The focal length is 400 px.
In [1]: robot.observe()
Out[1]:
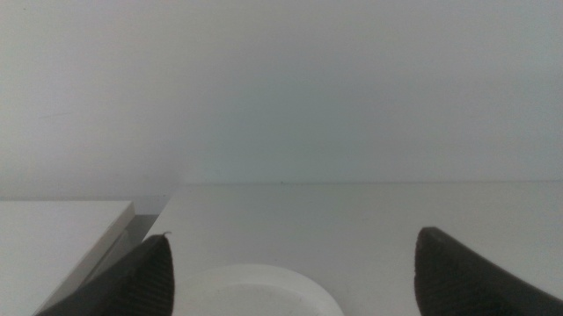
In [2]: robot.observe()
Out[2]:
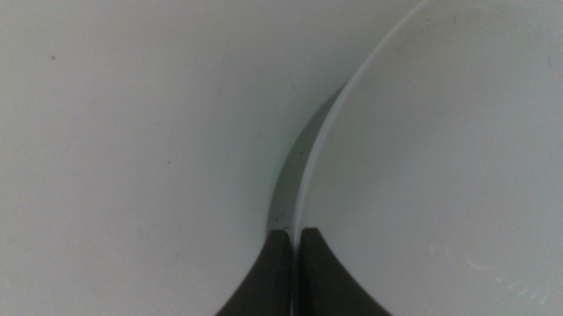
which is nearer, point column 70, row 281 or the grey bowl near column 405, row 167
grey bowl near column 405, row 167
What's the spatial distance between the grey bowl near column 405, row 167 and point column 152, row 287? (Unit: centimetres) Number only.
12.5
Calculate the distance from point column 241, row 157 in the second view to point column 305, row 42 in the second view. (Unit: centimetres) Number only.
6.5
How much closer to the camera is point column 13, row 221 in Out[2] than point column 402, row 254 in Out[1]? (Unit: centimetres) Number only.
30.0
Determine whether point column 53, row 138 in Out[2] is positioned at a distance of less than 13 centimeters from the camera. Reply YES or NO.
NO
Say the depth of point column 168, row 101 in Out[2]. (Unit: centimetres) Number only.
18.4
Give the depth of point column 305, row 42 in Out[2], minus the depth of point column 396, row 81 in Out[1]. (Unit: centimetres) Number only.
-40.2
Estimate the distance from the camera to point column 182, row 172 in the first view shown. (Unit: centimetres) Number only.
66.8
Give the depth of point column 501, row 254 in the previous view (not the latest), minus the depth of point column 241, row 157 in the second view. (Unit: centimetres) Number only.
27.4
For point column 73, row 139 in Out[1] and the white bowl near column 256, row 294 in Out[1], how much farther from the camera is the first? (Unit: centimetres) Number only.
24.2
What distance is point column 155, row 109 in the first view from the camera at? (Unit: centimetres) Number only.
62.9
